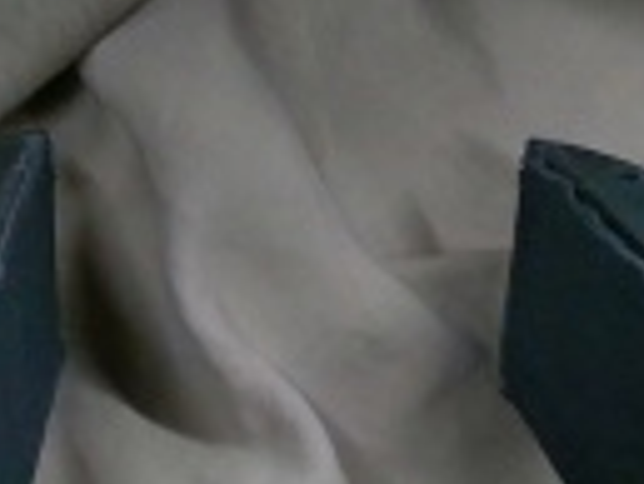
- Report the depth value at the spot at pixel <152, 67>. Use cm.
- I'd estimate 11.7 cm.
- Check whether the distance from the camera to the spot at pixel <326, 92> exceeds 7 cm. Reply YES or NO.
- YES
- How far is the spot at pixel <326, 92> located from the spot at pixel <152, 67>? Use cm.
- About 1.9 cm apart.
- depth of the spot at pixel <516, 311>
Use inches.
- It's roughly 3.8 in from the lens.
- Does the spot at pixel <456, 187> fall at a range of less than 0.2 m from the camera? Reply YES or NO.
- YES
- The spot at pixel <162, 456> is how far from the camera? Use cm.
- Close to 9.5 cm.
